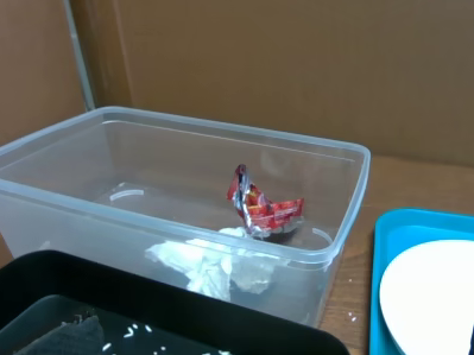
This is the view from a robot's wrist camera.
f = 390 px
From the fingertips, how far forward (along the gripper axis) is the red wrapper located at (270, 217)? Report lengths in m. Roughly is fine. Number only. 0.23
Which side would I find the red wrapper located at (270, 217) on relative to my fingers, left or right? left
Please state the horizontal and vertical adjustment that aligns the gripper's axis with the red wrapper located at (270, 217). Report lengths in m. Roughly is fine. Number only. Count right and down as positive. [-0.02, 0.10]
